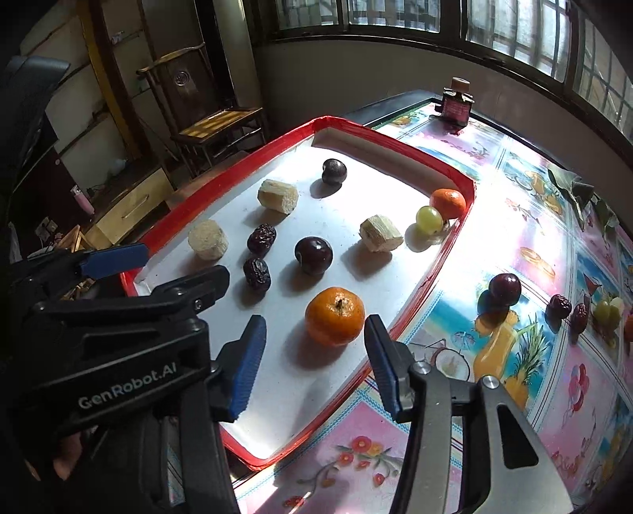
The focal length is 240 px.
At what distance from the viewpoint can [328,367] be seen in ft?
0.481

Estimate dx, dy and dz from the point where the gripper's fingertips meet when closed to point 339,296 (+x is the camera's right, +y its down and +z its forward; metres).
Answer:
(0.014, -0.015, 0.012)

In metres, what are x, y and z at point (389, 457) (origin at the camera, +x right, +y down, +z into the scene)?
(0.047, 0.122, 0.108)

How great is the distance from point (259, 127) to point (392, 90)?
77.2 cm

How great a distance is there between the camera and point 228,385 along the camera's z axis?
68 mm

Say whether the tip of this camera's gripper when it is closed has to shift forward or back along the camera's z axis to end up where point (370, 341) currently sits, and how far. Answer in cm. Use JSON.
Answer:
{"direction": "back", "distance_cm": 2.4}

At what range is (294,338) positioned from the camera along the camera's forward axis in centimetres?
15.8

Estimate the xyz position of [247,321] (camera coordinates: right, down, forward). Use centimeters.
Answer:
(-4.8, 4.4, 16.7)

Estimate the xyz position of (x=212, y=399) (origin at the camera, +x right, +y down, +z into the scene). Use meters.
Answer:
(-0.031, 0.042, 0.061)

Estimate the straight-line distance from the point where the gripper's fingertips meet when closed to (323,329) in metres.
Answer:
0.009

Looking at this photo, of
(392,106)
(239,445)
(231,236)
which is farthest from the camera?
(392,106)

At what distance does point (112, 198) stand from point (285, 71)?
142.4 centimetres

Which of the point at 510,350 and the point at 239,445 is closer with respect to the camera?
the point at 239,445

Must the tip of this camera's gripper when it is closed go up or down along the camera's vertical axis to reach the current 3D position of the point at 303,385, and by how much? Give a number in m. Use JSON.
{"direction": "down", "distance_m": 0.043}

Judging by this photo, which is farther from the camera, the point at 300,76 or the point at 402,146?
the point at 300,76

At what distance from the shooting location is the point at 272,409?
133mm

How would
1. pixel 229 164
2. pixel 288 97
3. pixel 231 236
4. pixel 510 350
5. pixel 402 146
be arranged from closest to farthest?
pixel 510 350, pixel 231 236, pixel 402 146, pixel 229 164, pixel 288 97

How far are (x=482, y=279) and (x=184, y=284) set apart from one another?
214mm

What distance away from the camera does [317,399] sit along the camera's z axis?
0.135 m

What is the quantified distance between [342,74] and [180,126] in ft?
3.374

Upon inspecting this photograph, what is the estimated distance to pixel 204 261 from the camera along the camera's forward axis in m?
0.198

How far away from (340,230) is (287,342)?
0.103m

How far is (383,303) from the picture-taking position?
0.168 metres

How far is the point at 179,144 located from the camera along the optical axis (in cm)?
115.8

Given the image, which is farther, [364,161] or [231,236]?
[364,161]

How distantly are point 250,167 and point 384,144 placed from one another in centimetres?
15.2

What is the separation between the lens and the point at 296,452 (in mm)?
117
